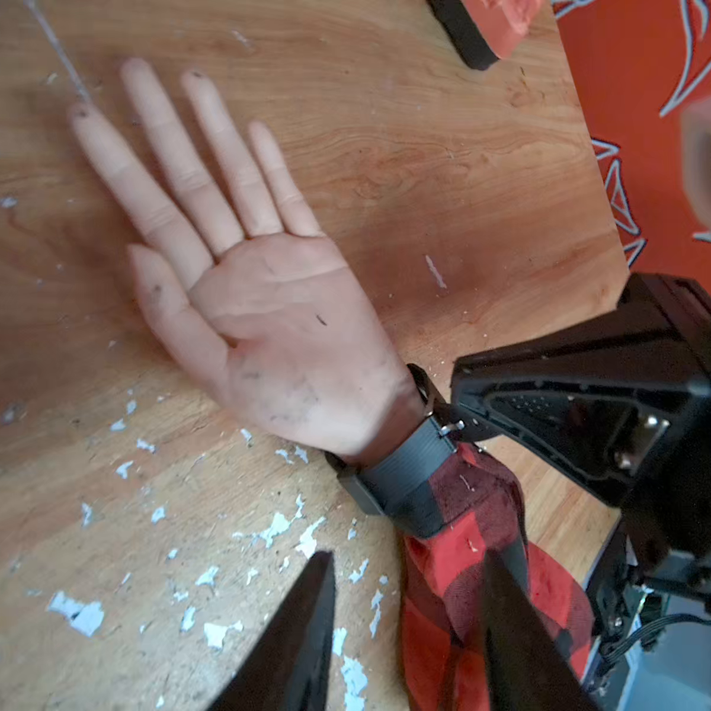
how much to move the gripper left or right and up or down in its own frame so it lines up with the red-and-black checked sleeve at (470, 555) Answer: Right by 3.2 cm, down by 8.5 cm
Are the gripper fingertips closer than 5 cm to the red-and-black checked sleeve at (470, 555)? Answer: No
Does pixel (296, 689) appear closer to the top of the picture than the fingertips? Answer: No
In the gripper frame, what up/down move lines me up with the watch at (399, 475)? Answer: Down by 4.5 cm
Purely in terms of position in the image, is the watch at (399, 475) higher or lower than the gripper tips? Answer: Higher
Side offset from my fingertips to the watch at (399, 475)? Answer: Left by 0.2 cm
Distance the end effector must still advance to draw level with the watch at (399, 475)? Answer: 7.6 cm
